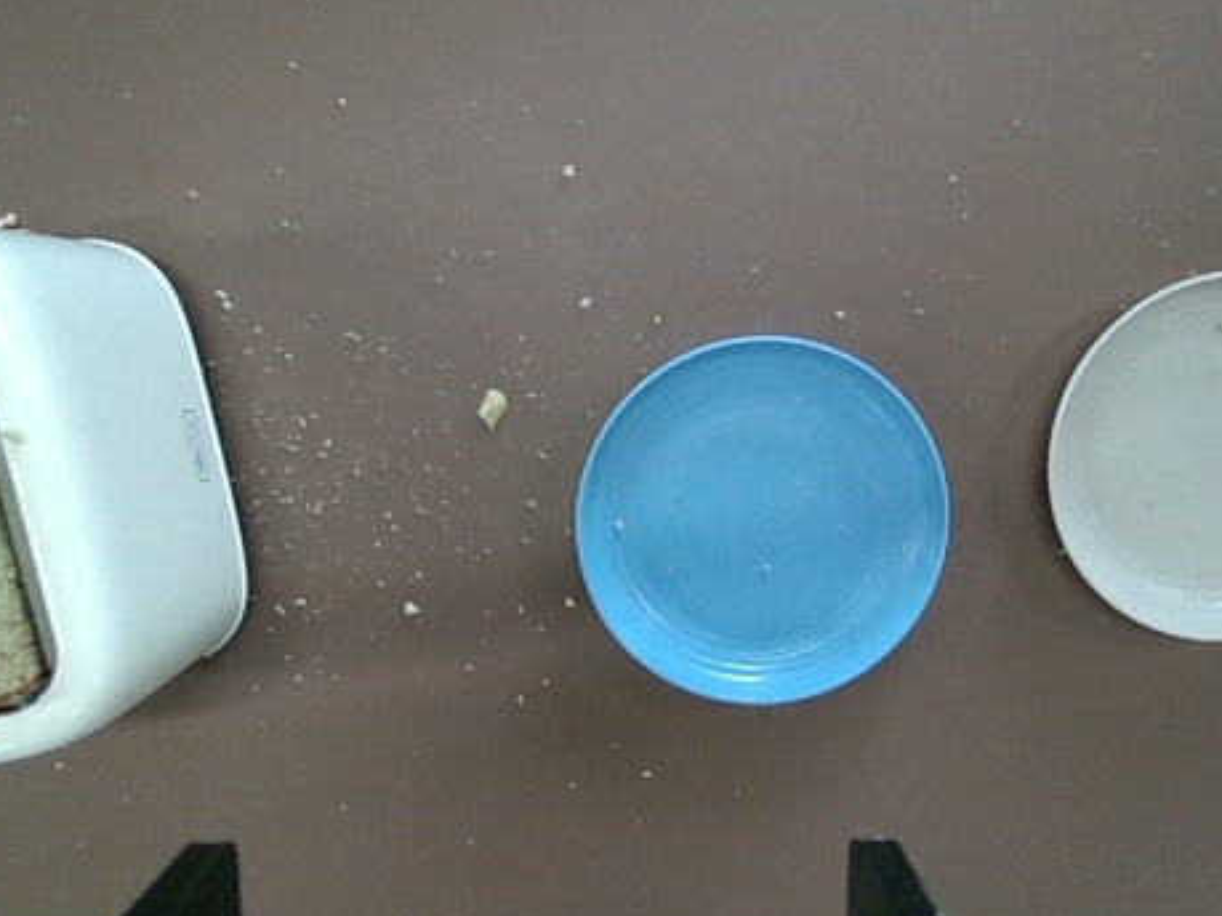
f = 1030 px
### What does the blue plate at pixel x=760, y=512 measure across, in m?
0.197 m

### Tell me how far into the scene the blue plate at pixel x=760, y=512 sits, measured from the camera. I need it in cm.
56.2 cm

